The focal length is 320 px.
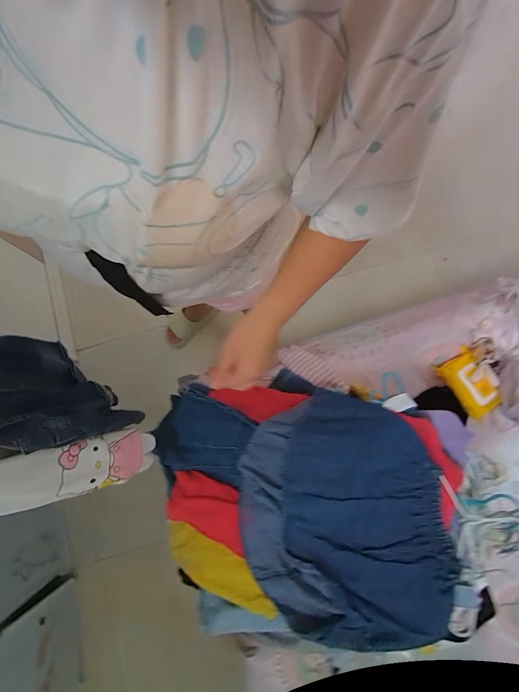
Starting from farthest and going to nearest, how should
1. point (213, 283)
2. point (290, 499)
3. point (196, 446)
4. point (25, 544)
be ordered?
point (25, 544), point (196, 446), point (290, 499), point (213, 283)

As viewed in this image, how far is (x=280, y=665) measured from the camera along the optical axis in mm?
692

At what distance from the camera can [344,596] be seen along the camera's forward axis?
46.6cm

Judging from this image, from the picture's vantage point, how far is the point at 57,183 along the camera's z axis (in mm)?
214

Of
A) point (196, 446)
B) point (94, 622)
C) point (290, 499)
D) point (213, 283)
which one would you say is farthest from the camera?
point (94, 622)

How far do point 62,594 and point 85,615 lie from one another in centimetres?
13.3

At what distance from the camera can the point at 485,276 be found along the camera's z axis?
1164 millimetres

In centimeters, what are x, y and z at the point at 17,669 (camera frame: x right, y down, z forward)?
(-65.6, 87.9, 85.5)

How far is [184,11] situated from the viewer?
14.3 centimetres

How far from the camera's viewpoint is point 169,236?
24.2 cm

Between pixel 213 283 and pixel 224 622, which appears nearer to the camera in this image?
pixel 213 283

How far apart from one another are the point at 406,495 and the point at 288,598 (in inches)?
9.48

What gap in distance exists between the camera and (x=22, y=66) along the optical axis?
0.576 feet

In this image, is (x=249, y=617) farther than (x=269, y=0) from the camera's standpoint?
Yes

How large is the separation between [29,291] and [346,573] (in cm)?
130.0

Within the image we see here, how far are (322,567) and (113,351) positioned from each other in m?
1.20

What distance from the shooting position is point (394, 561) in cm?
46.4

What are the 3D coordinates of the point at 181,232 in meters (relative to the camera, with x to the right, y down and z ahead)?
(-0.059, -0.086, 0.240)

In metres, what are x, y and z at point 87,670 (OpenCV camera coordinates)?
(-0.575, 1.086, 1.055)

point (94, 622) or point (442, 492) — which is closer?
point (442, 492)

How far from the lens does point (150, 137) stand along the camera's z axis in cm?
18.7

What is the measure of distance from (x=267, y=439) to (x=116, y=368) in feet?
3.29

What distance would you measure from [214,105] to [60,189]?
12.2cm
